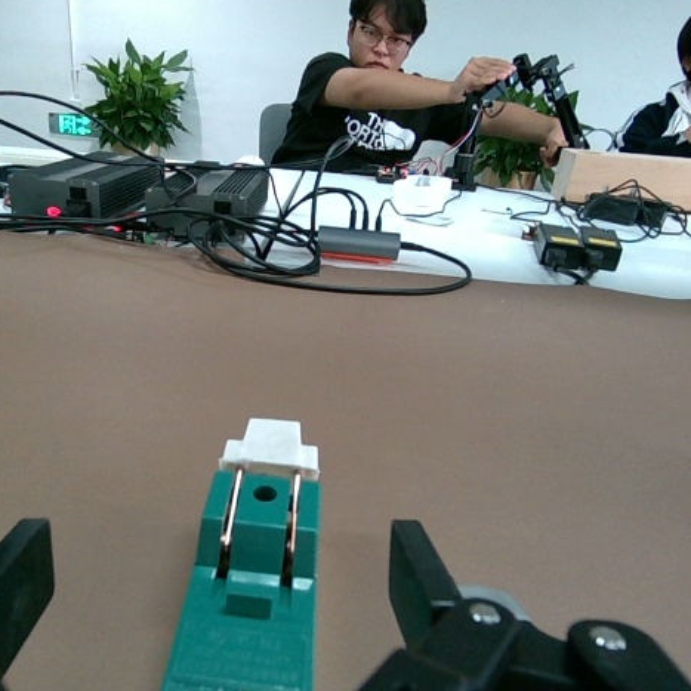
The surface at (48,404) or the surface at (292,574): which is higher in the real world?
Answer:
It's the surface at (292,574).
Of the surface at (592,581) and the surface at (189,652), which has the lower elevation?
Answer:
The surface at (592,581) is lower.
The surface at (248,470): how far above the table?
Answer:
It's 45 mm up.
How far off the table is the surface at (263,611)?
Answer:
It's 33 mm up.
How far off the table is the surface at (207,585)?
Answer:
It's 31 mm up.
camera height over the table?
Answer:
The camera is at 188 mm.
